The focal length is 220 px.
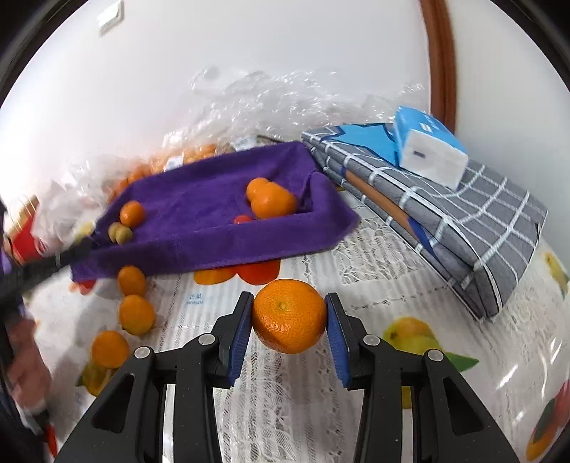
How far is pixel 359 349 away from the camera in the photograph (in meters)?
0.08

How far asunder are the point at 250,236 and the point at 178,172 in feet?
0.83

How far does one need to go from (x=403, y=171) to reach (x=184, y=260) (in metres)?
0.26

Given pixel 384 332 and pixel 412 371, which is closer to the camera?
pixel 412 371

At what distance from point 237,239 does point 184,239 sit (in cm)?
5.0

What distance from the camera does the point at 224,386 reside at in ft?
0.22

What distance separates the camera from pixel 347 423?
0.09 m

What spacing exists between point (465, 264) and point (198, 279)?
8.76 inches

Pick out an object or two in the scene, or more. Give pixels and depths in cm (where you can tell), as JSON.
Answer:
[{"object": "blue tissue pack", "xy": [428, 146], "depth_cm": 20.1}, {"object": "folded grey checked cloth", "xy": [463, 228], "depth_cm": 13.8}, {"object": "fruit-print lace tablecloth", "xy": [303, 399]}, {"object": "purple cloth-lined tray", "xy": [221, 249], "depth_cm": 18.3}, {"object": "small red fruit", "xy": [242, 219]}]

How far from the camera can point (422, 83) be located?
0.37 m

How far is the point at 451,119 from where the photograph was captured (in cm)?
38.3

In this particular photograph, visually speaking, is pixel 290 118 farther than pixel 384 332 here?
Yes

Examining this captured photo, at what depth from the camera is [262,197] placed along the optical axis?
20.1cm

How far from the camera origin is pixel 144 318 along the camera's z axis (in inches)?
5.52

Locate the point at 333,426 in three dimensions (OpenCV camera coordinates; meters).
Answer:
(0.025, 0.102, 0.088)

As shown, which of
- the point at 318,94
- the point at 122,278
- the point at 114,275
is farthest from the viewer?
the point at 318,94

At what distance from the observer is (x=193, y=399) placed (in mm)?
48

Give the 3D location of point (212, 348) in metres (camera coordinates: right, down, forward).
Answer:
(-0.029, 0.040, 0.074)
